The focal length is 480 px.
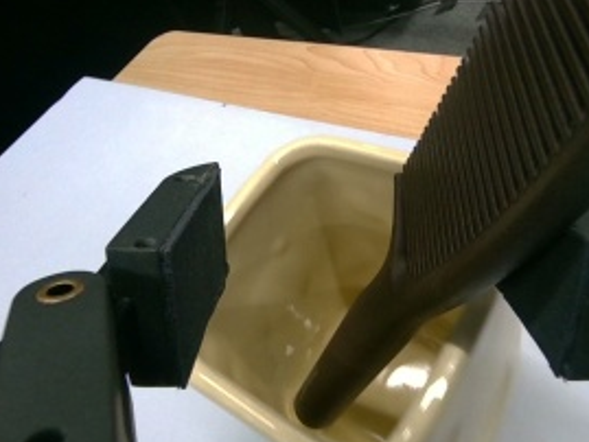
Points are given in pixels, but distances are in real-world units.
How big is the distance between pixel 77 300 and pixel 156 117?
347 mm

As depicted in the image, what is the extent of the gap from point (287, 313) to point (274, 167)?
0.063 m

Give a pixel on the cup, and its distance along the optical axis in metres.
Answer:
[296, 160], 0.153 metres

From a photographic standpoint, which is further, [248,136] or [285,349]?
[248,136]

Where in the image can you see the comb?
(568, 110)

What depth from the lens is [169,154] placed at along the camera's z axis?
0.358 meters

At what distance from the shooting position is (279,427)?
0.337 ft

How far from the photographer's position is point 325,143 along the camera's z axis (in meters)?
0.148

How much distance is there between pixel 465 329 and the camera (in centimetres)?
8.8

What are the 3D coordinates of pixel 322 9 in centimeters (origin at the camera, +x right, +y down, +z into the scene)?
(8.7, -63.9, 141.4)

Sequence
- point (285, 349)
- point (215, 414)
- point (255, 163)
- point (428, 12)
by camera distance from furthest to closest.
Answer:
point (428, 12) → point (255, 163) → point (215, 414) → point (285, 349)

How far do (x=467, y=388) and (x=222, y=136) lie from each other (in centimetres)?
27.8

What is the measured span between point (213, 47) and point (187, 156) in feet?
0.586

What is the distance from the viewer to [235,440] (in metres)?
0.217

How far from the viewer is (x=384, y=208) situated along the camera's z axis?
161 millimetres

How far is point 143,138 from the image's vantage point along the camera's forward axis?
383 millimetres

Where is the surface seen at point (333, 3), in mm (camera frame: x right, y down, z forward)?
(119, -652, 1398)

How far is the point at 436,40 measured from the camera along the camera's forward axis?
1364mm

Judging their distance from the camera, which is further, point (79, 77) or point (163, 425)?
point (79, 77)
